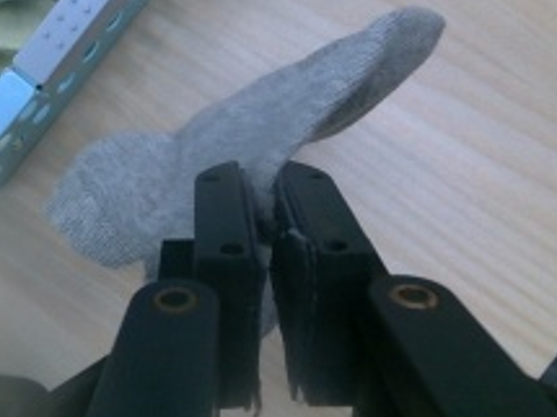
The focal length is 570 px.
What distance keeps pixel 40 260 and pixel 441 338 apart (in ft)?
0.662

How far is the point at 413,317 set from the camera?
0.070m

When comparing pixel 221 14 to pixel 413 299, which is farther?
pixel 221 14

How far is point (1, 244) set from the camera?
0.228 meters

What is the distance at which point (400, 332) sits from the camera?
6.7cm

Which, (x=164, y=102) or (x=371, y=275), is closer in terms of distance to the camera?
(x=371, y=275)

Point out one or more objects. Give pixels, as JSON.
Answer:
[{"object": "grey sock", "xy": [231, 143]}]

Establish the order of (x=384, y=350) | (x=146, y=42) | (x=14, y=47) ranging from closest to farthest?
(x=384, y=350) < (x=14, y=47) < (x=146, y=42)

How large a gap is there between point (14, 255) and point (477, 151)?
19.7 centimetres

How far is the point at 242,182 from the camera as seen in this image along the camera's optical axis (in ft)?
0.385

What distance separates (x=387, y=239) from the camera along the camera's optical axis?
0.788ft

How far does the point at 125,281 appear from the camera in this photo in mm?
233

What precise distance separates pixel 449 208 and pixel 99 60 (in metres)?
0.155

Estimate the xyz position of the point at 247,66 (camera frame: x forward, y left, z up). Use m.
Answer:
(0.230, 0.013, 0.059)

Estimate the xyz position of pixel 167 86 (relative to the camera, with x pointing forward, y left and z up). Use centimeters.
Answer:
(22.8, 4.6, 5.1)

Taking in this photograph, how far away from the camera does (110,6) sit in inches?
5.93

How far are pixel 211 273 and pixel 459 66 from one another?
189 millimetres

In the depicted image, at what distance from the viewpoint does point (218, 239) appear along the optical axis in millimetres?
85
